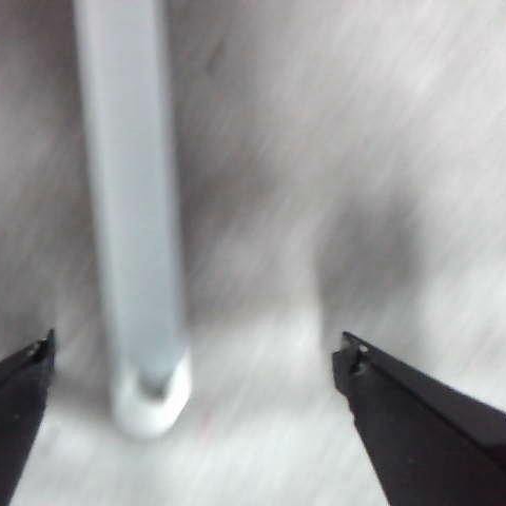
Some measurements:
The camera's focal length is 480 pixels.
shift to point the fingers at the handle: 0.02 m left / 0.04 m up.
